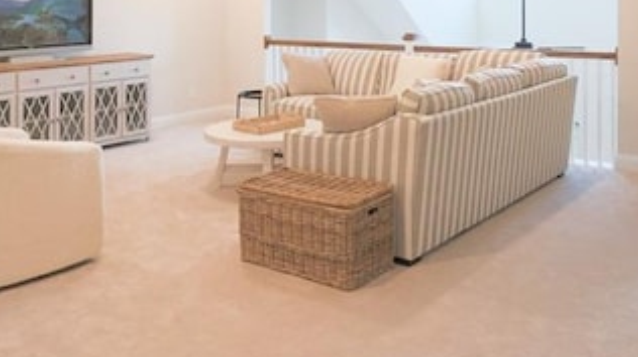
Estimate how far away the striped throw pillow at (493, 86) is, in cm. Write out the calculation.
Edge pixels: (470, 89), (522, 75)
Real span ≈ 32.7 cm
Span in the image = √((522 − 470)² + (89 − 75)²) = 54 px
Focal length ≈ 820 px
Depth = focal length × real span ÷ span in the image = 820 × 32.7 ÷ 54 = 496.6 cm
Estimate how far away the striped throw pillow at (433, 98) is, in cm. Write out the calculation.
Edge pixels: (399, 102), (474, 93)
Real span ≈ 39.9 cm
Span in the image = √((474 − 399)² + (102 − 93)²) = 76 px
Depth = focal length × real span ÷ span in the image = 820 × 39.9 ÷ 76 = 430.5 cm
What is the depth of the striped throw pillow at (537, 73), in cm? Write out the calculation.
Edge pixels: (521, 77), (565, 64)
Real span ≈ 32.1 cm
Span in the image = √((565 − 521)² + (77 − 64)²) = 46 px
Depth = focal length × real span ÷ span in the image = 820 × 32.1 ÷ 46 = 572.2 cm
